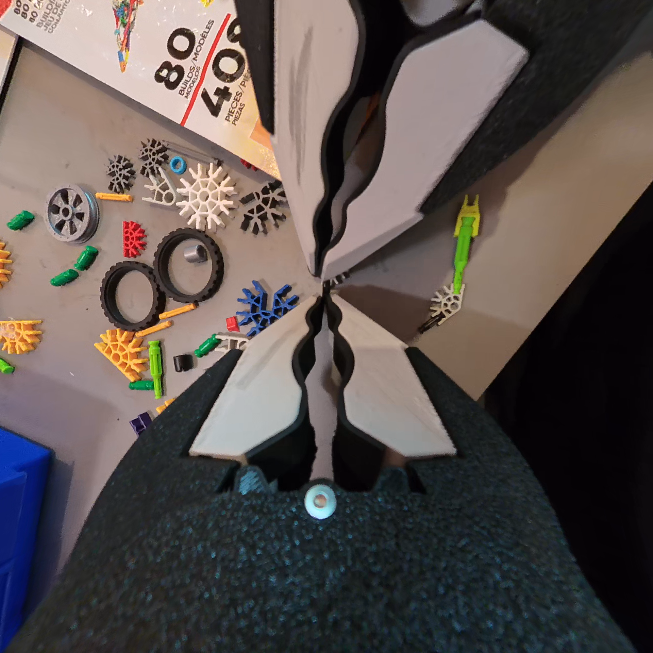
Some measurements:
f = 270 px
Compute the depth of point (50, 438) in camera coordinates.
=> 7.8 inches
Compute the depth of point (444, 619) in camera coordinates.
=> 1.5 inches
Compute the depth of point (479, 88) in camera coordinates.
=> 2.5 inches
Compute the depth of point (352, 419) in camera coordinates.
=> 2.8 inches
